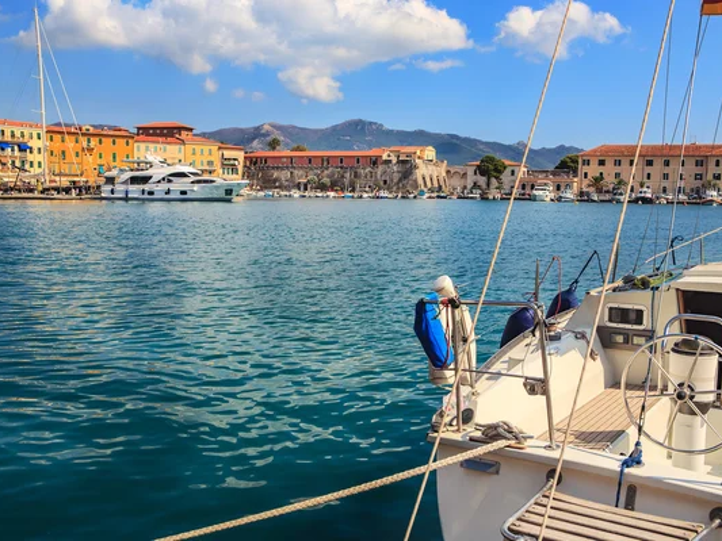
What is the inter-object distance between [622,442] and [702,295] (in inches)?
87.6

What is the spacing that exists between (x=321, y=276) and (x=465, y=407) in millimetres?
16918

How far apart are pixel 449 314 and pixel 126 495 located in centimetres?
353

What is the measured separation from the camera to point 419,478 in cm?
706

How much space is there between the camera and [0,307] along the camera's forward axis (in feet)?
51.2

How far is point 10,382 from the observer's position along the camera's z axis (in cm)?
991

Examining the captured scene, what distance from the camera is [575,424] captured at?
20.1ft

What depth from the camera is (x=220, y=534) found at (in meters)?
5.82

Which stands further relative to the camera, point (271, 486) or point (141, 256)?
point (141, 256)

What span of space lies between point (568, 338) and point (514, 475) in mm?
2949

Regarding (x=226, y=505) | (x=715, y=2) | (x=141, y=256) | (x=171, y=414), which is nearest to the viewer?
(x=226, y=505)

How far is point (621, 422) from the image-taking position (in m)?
6.21

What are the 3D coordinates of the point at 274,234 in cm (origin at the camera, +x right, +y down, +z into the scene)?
(-528, -219, 4067)

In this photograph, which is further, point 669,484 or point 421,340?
point 421,340

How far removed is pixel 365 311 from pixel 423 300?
9.67 metres

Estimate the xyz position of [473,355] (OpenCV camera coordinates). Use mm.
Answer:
(1049, 789, 6168)

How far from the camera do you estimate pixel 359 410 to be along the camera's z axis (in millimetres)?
8925

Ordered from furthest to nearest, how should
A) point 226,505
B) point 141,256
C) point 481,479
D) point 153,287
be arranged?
point 141,256, point 153,287, point 226,505, point 481,479

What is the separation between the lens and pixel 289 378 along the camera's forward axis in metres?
10.3

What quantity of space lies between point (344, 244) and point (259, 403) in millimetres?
25535

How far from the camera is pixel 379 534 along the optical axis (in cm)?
577

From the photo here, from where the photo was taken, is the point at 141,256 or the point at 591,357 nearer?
the point at 591,357

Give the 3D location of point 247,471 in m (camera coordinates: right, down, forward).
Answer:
(-1.19, 2.10, 6.97)
